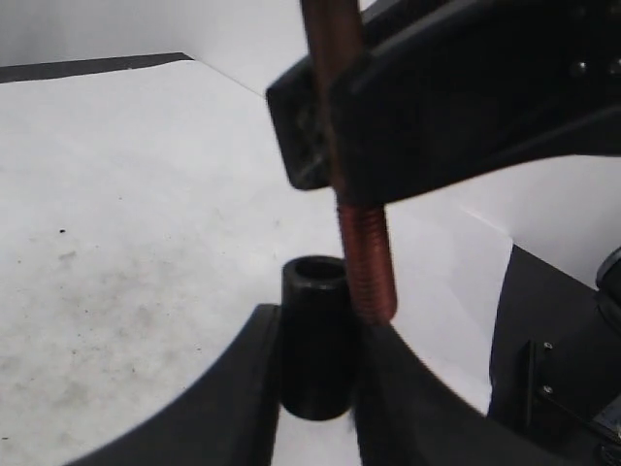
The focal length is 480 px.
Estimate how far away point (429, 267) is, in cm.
54.8
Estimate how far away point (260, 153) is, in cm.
63.8
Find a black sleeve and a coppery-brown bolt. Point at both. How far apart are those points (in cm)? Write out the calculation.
Black sleeve: at (317, 335), depth ≈ 10.6 cm
Coppery-brown bolt: at (368, 263), depth ≈ 9.5 cm
Offset across the image ≈ 2.0 cm
Depth offset = 10.6 − 9.5 = 1.1 cm
Distance = √(offset across the image² + depth offset²) = √(2.0² + 1.1²) = 2.3 cm
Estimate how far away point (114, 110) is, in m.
0.586
